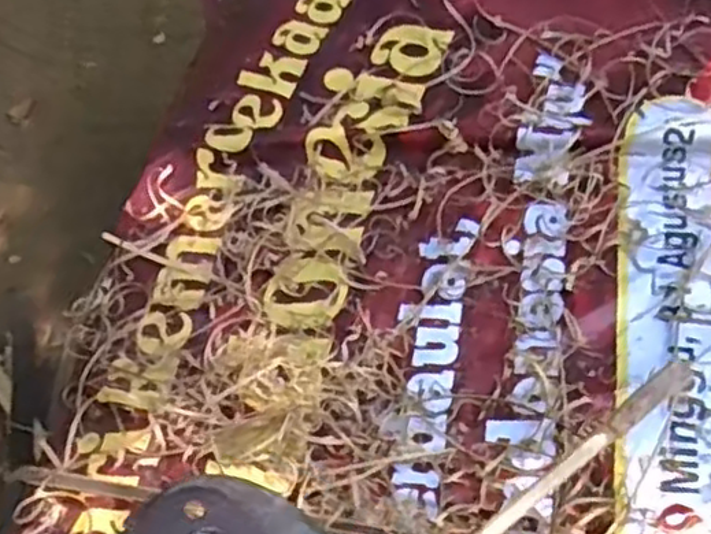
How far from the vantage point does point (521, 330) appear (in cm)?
75.4

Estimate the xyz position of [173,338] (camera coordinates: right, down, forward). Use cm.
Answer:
(-17.1, 7.2, 83.1)

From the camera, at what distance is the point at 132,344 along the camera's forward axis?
82.9 centimetres

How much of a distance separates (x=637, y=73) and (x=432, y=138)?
23.7 centimetres

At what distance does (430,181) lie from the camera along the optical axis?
859 millimetres

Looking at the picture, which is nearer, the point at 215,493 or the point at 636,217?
the point at 215,493

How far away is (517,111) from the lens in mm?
864

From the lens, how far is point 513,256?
31.76 inches

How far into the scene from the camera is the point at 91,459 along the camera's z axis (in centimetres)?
76.4

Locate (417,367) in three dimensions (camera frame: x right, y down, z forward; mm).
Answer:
(57, 92, 755)

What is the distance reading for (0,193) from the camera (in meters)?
1.64

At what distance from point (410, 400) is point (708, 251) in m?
0.31

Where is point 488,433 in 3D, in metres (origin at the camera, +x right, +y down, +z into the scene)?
(0.114, 0.142, 0.700)

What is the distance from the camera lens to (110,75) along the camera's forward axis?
174.3 cm

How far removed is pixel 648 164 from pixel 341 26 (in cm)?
40.3

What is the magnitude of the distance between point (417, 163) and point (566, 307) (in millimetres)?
221

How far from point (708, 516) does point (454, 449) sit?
210mm

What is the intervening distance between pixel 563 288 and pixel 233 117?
423mm

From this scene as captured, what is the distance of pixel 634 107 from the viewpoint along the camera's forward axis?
0.88 m
